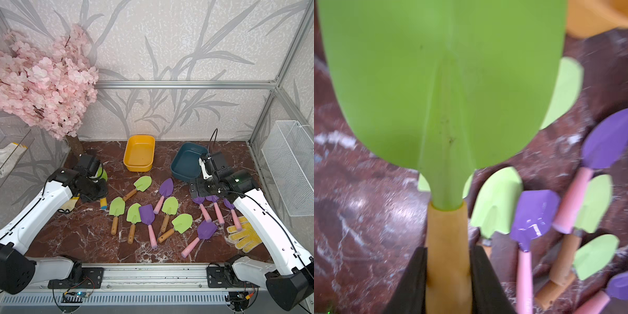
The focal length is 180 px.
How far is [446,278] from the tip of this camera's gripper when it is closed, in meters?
0.027

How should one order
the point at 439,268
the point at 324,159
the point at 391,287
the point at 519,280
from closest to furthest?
the point at 439,268 → the point at 324,159 → the point at 391,287 → the point at 519,280

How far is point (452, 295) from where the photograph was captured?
0.226ft

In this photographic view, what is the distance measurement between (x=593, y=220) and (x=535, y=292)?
0.161 m

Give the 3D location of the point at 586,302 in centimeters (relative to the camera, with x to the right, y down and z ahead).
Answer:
(22.4, 27.0, 38.1)

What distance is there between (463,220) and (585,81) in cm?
30.9

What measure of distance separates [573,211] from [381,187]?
282mm

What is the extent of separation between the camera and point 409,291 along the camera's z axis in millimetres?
62

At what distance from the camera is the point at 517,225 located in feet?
0.935

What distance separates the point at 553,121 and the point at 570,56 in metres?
0.090

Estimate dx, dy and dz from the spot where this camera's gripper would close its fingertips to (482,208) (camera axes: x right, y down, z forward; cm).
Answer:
(2.7, 2.2, 17.3)

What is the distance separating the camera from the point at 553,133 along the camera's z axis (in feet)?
0.951

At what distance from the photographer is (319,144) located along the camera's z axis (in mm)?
190

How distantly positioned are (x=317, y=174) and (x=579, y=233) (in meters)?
0.401

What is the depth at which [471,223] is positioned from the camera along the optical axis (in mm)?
265

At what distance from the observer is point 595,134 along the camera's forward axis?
11.93 inches

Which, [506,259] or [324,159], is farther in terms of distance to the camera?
[506,259]

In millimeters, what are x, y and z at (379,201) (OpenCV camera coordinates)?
(-125, 55, 224)

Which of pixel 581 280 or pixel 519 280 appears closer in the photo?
pixel 519 280

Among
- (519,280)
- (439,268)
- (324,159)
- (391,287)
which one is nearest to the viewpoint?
(439,268)

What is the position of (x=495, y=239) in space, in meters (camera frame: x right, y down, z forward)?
(0.038, 0.125, 0.293)

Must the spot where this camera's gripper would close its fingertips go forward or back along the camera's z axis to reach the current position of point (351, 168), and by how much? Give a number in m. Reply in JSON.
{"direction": "forward", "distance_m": 0.111}

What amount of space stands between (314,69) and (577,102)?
1.168ft

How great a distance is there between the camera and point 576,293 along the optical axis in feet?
1.235

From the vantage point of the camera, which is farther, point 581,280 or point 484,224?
point 581,280

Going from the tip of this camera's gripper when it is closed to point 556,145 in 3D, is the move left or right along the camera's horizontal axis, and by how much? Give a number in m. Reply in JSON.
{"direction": "right", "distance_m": 0.143}

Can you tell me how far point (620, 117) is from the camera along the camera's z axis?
305 mm
